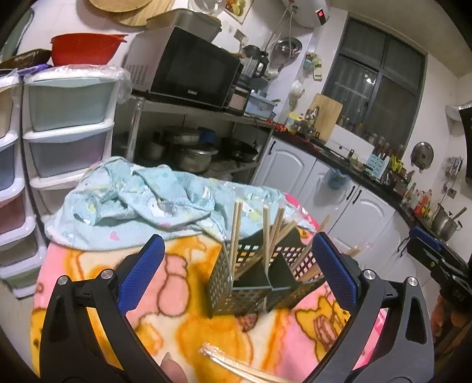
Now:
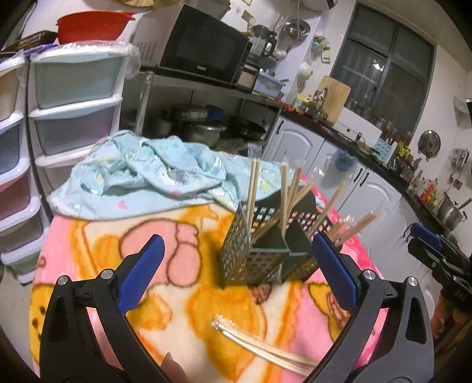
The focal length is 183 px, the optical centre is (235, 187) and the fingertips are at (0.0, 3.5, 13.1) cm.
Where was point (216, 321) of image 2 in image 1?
[204, 348]
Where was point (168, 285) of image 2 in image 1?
[158, 314]
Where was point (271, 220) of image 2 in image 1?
[255, 257]
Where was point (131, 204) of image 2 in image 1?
[123, 236]
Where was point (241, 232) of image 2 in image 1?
[227, 266]
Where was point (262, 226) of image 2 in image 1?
[247, 261]
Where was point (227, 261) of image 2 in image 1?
[214, 293]
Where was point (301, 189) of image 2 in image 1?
[285, 227]
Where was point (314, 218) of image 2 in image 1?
[300, 251]
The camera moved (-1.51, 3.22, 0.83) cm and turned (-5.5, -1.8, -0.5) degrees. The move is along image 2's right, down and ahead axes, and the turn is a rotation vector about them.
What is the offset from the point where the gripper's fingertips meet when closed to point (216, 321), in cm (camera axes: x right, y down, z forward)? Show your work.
Same point in image 1: (204, 348)
Lens distortion: too large to triangulate
Depth by eye ≈ 20.0 cm
Right of the camera ≈ -2.7 cm
Down from the camera ≈ 18.5 cm
From the fingertips = (right, down, depth) - fingertips = (-2.7, 18.5, 20.0) - (0.0, 3.5, 13.1) = (-2.7, 15.0, 6.9) cm
Between the fingers? no
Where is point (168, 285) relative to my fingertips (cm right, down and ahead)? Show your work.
Same point in image 1: (158, 314)
Lens distortion: too large to triangulate
Depth by eye ≈ 22.4 cm
Right of the camera ≈ -9.8 cm
Down from the camera ≈ 14.2 cm
From the fingertips = (right, down, depth) - fingertips = (-9.8, 14.2, 22.4) - (0.0, 3.5, 13.1) = (-9.8, 10.7, 9.3) cm
Between the fingers? no
